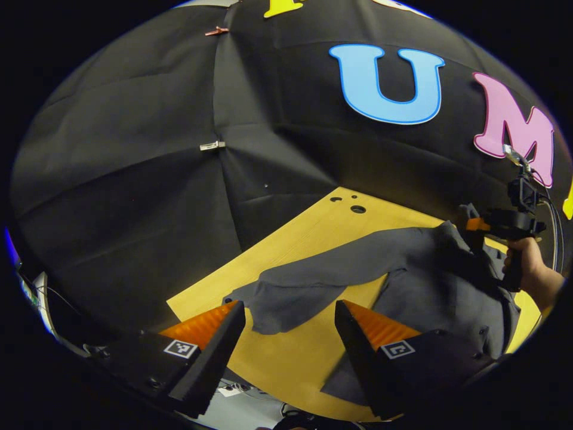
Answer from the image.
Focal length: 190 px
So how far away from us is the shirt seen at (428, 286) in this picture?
Close to 30.6 centimetres.

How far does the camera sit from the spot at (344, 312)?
13.1 centimetres from the camera.

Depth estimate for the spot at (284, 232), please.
54.2 centimetres or so.

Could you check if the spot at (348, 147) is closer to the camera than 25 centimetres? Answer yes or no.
No.

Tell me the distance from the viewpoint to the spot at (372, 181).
It's 64.7 centimetres away.

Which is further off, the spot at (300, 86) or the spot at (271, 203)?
The spot at (271, 203), it's more distant.

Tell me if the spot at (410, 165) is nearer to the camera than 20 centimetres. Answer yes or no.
No.

